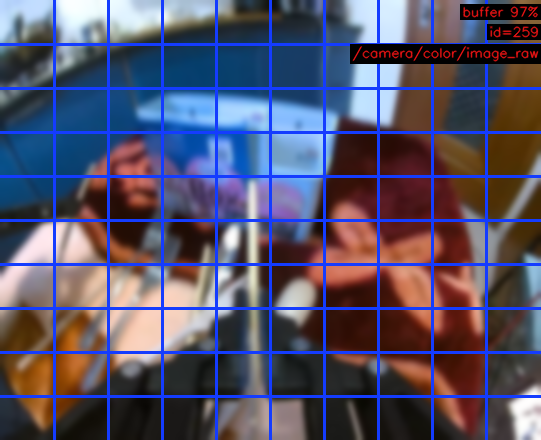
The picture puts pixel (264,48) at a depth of 80.3 centimetres.
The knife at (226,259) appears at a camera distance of 22.3 centimetres.
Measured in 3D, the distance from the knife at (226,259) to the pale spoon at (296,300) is 7.2 centimetres.
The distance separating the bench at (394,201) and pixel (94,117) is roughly 72.5 centimetres.
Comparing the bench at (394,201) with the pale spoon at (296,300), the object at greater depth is the bench.
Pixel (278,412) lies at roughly 13.9 centimetres from the camera.
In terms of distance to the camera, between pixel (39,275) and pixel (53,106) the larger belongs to pixel (53,106).
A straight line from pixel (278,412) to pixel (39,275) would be 31.0 centimetres long.
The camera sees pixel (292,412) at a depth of 13.9 centimetres.
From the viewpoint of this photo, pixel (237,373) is 6.4 centimetres away.
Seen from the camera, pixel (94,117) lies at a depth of 52.4 centimetres.
